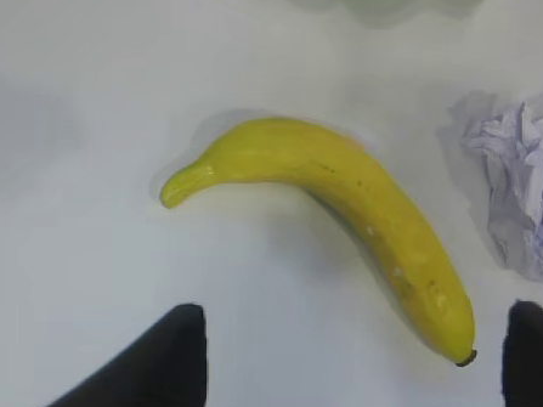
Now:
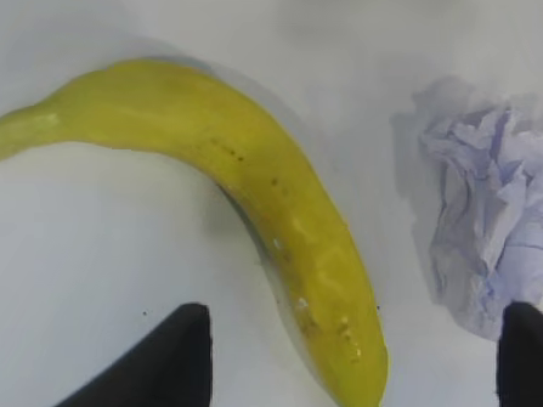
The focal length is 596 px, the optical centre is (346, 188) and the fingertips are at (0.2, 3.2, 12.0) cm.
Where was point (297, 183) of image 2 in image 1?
[375, 181]
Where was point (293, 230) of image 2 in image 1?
[380, 216]
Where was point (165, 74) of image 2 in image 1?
[272, 125]
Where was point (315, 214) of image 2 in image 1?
[392, 202]
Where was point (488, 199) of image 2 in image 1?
[521, 170]
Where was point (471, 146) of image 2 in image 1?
[500, 136]
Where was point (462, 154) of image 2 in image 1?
[494, 144]
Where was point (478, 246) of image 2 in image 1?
[521, 205]
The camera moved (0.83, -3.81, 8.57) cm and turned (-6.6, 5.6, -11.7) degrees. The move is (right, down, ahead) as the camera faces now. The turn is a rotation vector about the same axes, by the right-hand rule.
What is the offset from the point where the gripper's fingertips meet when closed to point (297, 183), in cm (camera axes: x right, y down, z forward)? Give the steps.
Same point in image 1: (375, 181)
Lens distortion: small
Corrected for the turn = (375, 181) rotated by (6.6, -5.6, 11.7) degrees = (325, 113)
Shift in y = 113 - 183 = -70 px
Pixels from centre = 113 - 188 = -75 px
Depth = (focal length · move down - pixels from centre · move ahead) / shift = (596 · (-3.81) - (-75) · 8.57) / (-70) = (-2270.76 - (-642.75)) / (-70) = -1628.01 / (-70) = 23.3 cm
Right of the camera = (x - centre x) · depth / focal length = (297 - 346) · 23.3 / 596 = -1.9 cm
Down from the camera = (y - centre y) · depth / focal length = (183 - 188) · 23.3 / 596 = -0.2 cm
Offset = (right, down, depth) - fingertips = (-1.9, -0.2, 23.3) - (0.2, 3.2, 12.0) = (-2.1, -3.4, 11.3) cm
Between the fingers? no
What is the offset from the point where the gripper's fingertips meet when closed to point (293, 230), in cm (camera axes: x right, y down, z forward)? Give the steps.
Same point in image 1: (380, 216)
Lens distortion: small
Corrected for the turn = (380, 216) rotated by (6.6, -5.6, 11.7) degrees = (323, 148)
Shift in y = 148 - 230 = -82 px
Pixels from centre = 148 - 188 = -40 px
Depth = (focal length · move down - pixels from centre · move ahead) / shift = (596 · (-3.81) - (-40) · 8.57) / (-82) = (-2270.76 - (-342.8)) / (-82) = -1927.96 / (-82) = 23.5 cm
Right of the camera = (x - centre x) · depth / focal length = (293 - 346) · 23.5 / 596 = -2.1 cm
Down from the camera = (y - centre y) · depth / focal length = (230 - 188) · 23.5 / 596 = 1.7 cm
Offset = (right, down, depth) - fingertips = (-2.1, 1.7, 23.5) - (0.2, 3.2, 12.0) = (-2.3, -1.5, 11.5) cm
Between the fingers? no
